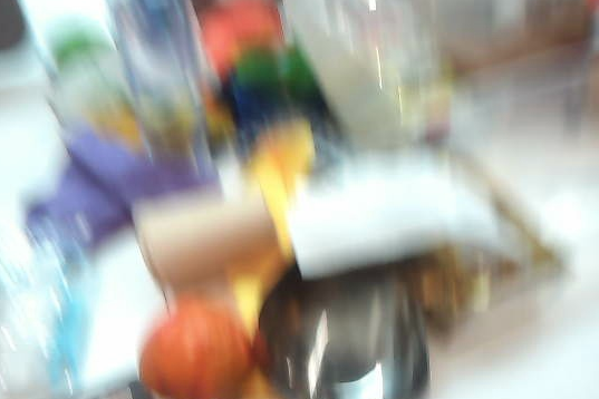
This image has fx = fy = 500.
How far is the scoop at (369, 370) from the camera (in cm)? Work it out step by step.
Actual size ≈ 10.5 cm
Endpoints: (277, 385), (427, 361)
Size in the image = √((427 - 277)² + (385 - 361)²) = 152 px
Depth = focal length × actual size / size in the image = 500 × 10.5 / 152 = 34.5 cm
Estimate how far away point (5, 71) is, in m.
0.692
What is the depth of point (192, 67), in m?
0.440
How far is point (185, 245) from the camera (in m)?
0.380
